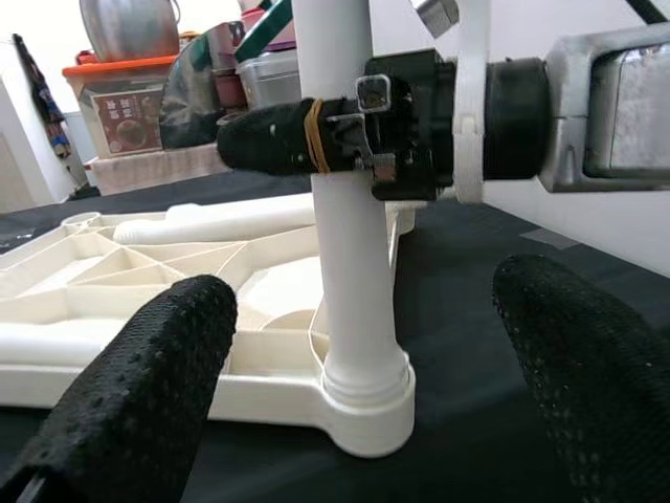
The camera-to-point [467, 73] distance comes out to 15 cm.
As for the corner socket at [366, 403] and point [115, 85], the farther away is point [115, 85].
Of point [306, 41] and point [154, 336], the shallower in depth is point [154, 336].
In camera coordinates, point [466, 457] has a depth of 23 cm.
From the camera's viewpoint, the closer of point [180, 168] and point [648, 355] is point [648, 355].
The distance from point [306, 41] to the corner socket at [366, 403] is 17 cm.
